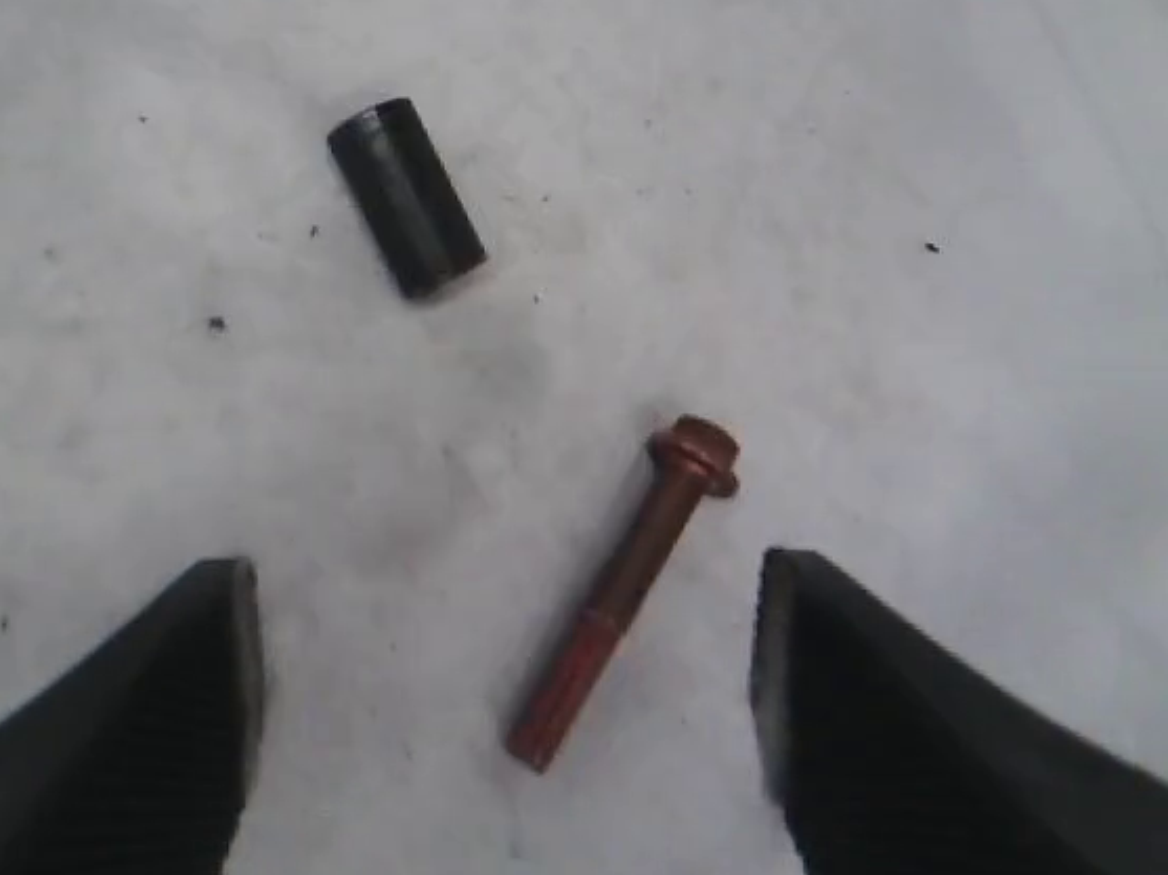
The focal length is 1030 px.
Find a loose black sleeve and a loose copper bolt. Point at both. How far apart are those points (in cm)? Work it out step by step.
Loose black sleeve: pixel (407, 198), depth: about 18.9 cm
Loose copper bolt: pixel (628, 588), depth: about 20.1 cm
Offset in the image plane: about 8.5 cm
Depth offset = 20.1 - 18.9 = 1.2 cm
Straight-line distance = sqrt(offset in the image plane^2 + depth offset^2) = sqrt(8.5^2 + 1.2^2) = 8.6 cm
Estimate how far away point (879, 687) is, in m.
0.087
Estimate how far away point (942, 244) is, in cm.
26.9
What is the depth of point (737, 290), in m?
0.236
